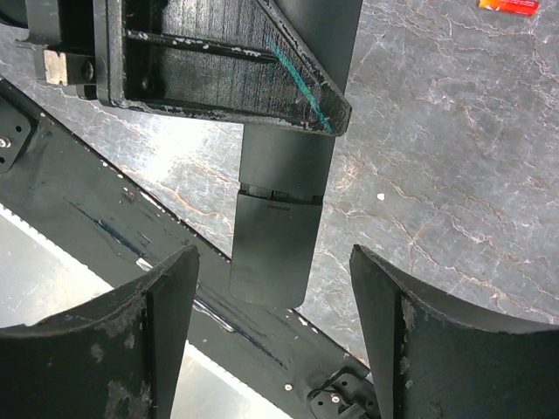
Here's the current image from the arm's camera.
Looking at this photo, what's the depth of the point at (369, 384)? approx. 384 mm
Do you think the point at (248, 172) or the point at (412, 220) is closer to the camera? the point at (248, 172)
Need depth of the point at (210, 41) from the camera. approx. 116 mm
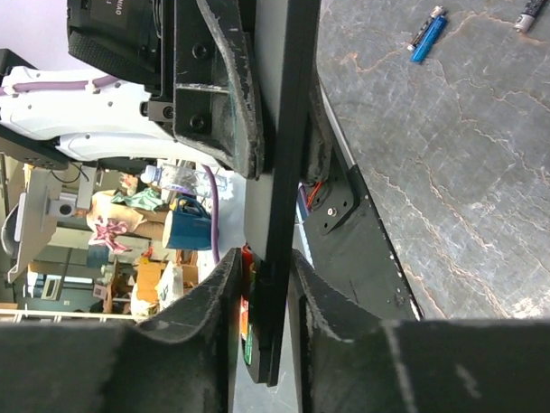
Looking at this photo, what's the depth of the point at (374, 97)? approx. 401 mm
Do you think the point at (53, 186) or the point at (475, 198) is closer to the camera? the point at (475, 198)
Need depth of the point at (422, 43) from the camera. approx. 335 mm
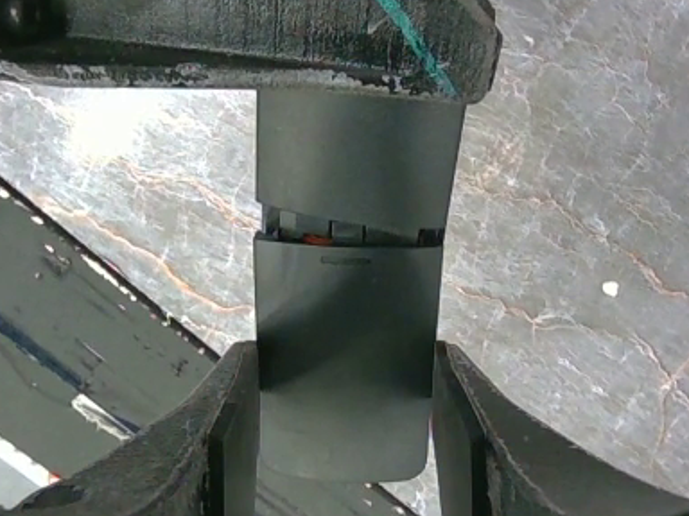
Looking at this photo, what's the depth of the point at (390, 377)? approx. 145 mm
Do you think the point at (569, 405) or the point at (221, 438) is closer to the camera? the point at (221, 438)
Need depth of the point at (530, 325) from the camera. approx. 315 mm
